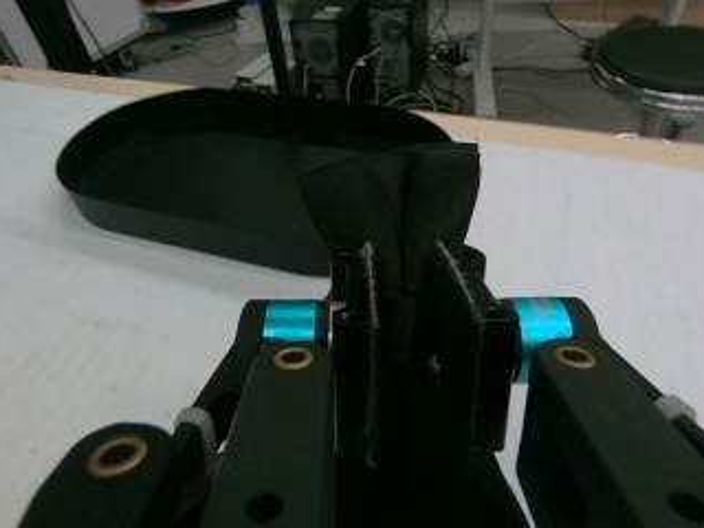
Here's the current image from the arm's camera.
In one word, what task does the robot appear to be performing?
Grasping

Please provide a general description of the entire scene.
A black gripper with bright blue cylindrical parts holds a piece of dark, fabric-like material above a white work surface. A shallow black container with rounded ends rests behind it. Computer equipment, tangled cables and a round stool are visible in the background.

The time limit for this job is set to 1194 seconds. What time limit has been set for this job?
The time limit for this job is 1194 seconds.

i need the depth for point <645, 232>
Report lengths in centimetres. Tell me briefly.
Estimated at 28.3 cm.

camera to point <78, 38> distance pls
Report lengths in centimetres. Answer in a sentence.
Its depth is about 128.0 cm.

From the camera's viewpoint, is the black cloth seen at <394, 199> closer in than the tray seen at <194, 166>?
Yep.

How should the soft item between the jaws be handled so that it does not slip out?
Maintain a steady, gentle grip.

I need the actual distance from the black cloth seen at <394, 199> to the tray seen at <194, 166>, not the on-screen one. Report lengths in centimetres. Tell me briefly.
Looks like 30.8 cm.

